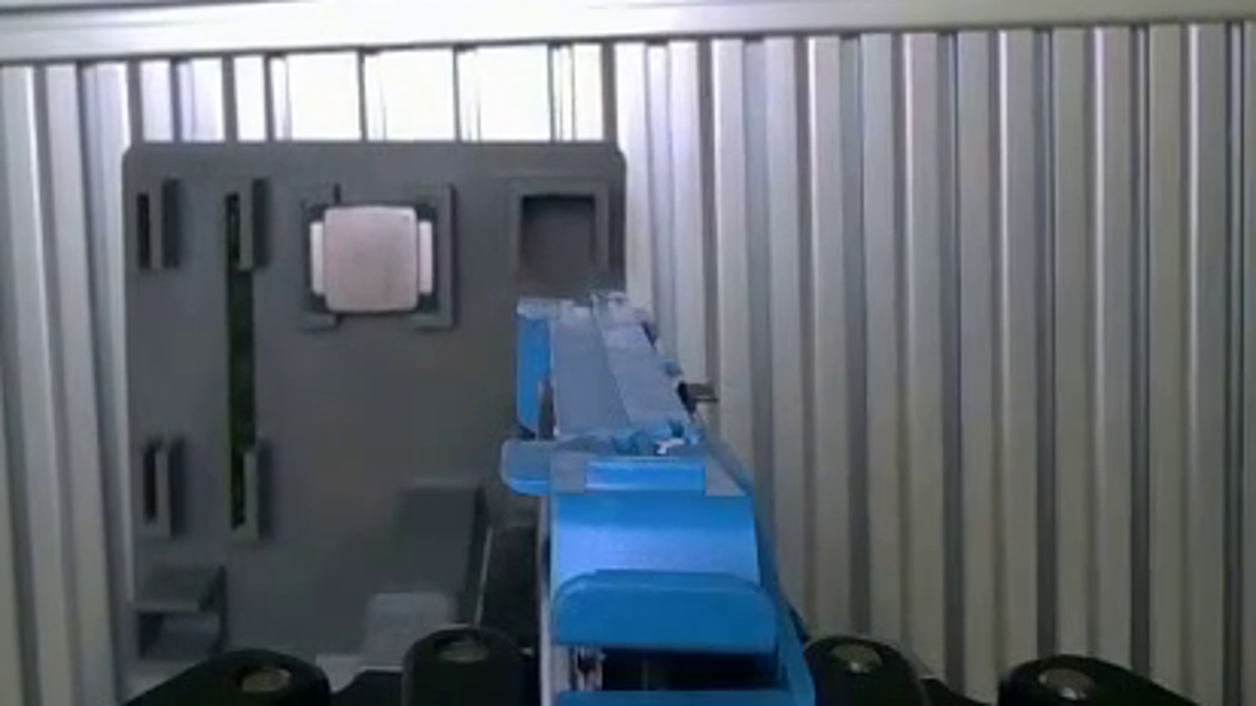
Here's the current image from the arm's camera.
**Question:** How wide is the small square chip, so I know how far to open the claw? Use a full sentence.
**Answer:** The physical width of the small square chip comes out to 5 centimeters.

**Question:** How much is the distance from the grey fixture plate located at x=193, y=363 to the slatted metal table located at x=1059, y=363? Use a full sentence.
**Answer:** The distance from the grey fixture plate to the slatted metal table is 36 centimeters.

